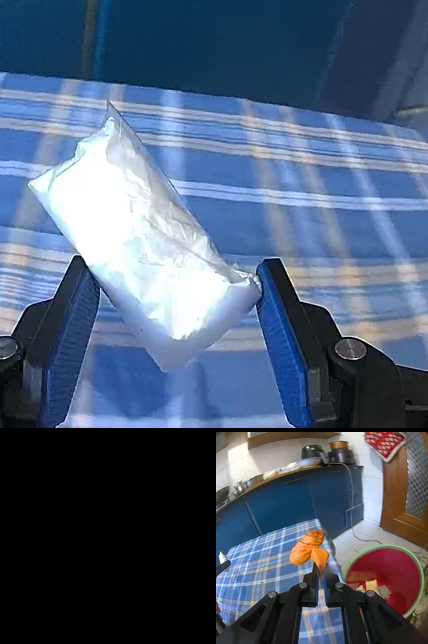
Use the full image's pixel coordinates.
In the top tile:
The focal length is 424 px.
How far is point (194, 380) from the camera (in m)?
0.17
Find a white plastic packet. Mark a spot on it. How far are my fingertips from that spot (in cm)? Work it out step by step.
Where the fingertips would meet: at (180, 268), depth ≈ 13.1 cm
White plastic packet: at (140, 235), depth ≈ 10.8 cm
Forward = object depth - fingertip depth = 10.8 - 13.1 = -2.3 cm
Right of the fingertips ≈ -1.0 cm
Down from the fingertips ≈ -1.5 cm
Total distance = sqrt(forward^2 + right^2 + down^2) = sqrt((-2.3)^2 + (-1.0)^2 + (-1.5)^2) = 2.9 cm
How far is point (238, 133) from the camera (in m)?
0.33
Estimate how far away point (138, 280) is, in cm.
10.5
